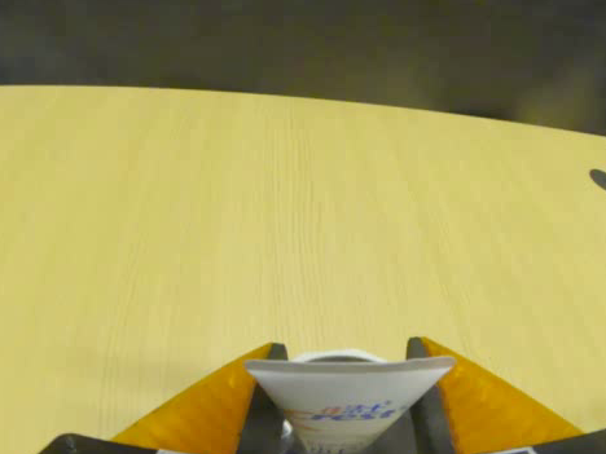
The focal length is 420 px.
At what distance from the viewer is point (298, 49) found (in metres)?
0.516

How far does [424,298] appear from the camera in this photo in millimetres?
328

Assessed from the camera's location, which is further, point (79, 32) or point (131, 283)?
point (79, 32)

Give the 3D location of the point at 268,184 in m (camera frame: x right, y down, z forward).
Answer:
(-0.035, -0.048, 0.408)

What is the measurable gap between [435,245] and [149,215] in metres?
0.267

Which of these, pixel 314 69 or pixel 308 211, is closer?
pixel 308 211

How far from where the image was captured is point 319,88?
21.97 inches

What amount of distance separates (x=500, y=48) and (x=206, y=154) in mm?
455

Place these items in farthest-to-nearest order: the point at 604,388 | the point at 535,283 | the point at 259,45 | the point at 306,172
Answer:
the point at 259,45 > the point at 306,172 > the point at 535,283 > the point at 604,388

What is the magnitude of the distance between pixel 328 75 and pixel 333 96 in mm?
37

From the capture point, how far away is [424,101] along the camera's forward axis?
22.48 inches

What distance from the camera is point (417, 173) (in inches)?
17.72

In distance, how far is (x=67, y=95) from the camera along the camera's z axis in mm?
481

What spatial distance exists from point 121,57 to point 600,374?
724mm

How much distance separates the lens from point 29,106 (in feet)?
1.469

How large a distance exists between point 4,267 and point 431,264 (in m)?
0.381

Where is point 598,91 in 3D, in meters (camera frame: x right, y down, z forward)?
(0.517, -0.256, 0.545)

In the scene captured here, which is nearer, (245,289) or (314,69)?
(245,289)

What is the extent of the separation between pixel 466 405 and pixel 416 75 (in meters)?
0.548

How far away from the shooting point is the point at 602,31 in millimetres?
462

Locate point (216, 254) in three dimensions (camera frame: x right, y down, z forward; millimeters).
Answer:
(-72, 27, 337)

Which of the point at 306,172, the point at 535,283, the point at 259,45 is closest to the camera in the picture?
the point at 535,283

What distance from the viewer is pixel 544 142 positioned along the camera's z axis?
552 mm
